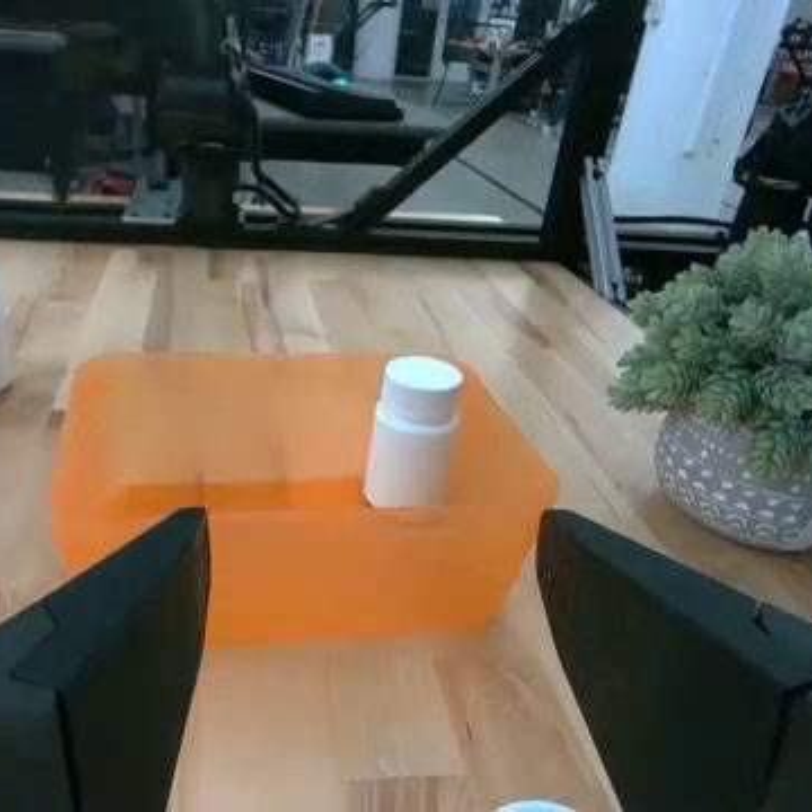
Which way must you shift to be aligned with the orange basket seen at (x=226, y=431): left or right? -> Left
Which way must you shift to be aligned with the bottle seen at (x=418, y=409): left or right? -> Right
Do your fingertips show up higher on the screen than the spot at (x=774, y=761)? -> Yes
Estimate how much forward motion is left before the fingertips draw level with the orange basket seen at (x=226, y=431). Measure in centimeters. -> 23.9cm
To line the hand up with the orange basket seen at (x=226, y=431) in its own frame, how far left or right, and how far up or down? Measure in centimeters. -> 5.3cm to the left; 7.6cm down
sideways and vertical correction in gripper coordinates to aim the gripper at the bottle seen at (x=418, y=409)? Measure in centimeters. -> 3.7cm to the right; 5.4cm down
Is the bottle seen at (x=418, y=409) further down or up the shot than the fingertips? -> Up
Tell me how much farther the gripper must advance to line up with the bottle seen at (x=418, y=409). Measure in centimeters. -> 21.0cm
